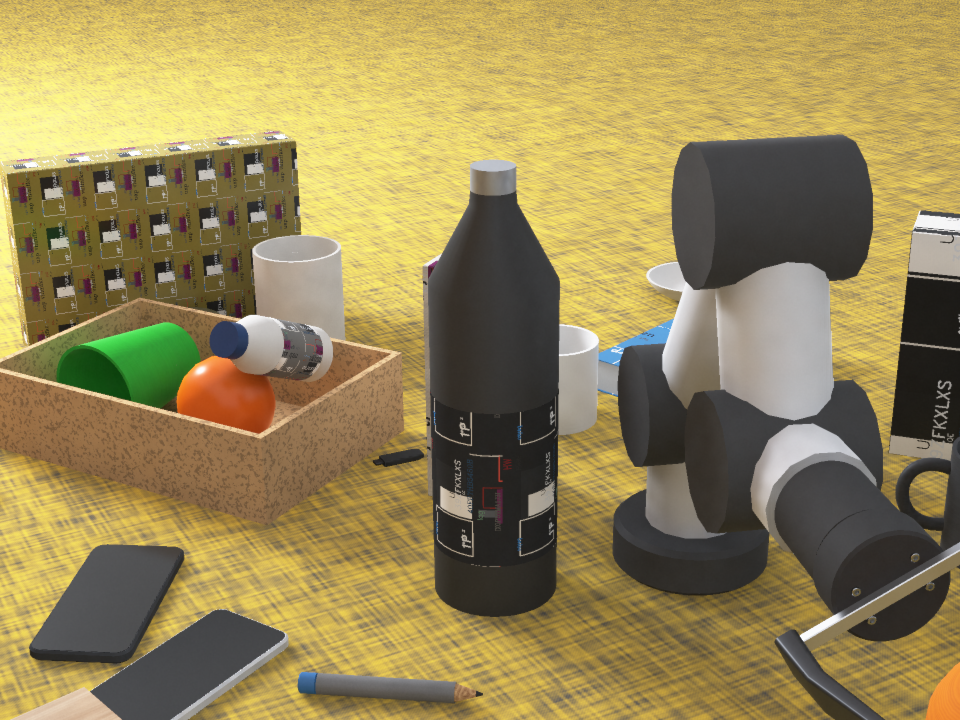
Operator: What's the camera's distance to the mug seen at <301, 282>?
Robot: The camera is separated from the mug seen at <301, 282> by 1.42 m.
Operator: Compute the depth of the surface at <575, 480> in camera coordinates.
Robot: The surface at <575, 480> is at a depth of 1.22 m.
Operator: Estimate the camera's range to the phone seen at <108, 604>.
Robot: The phone seen at <108, 604> lies at roughly 1.03 m from the camera.
